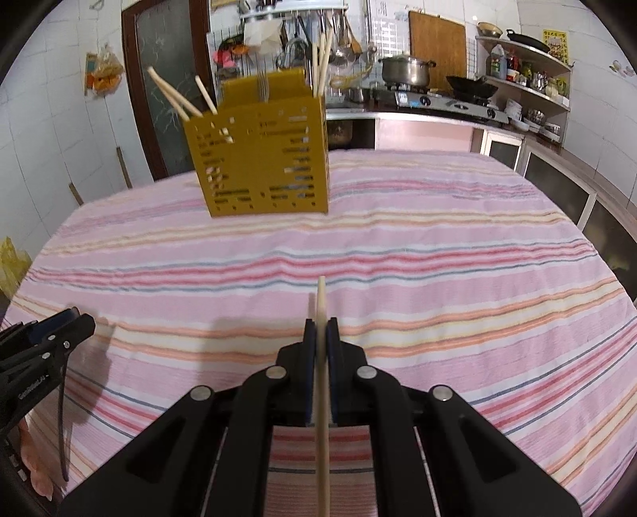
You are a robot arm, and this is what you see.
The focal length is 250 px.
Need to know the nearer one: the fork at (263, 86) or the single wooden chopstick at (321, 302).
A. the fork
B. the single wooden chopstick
B
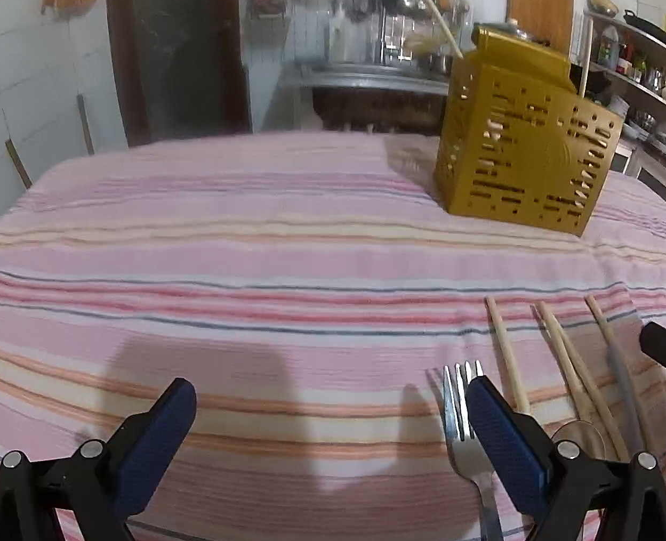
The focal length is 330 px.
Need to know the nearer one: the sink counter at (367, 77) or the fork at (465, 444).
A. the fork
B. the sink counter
A
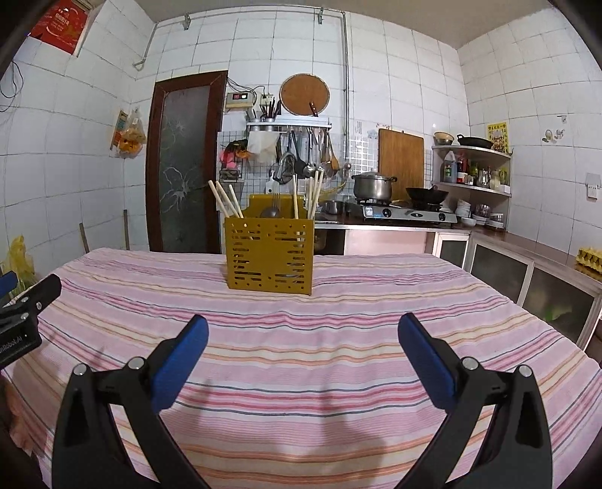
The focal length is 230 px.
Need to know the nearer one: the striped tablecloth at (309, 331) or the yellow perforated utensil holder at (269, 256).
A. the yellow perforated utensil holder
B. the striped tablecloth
B
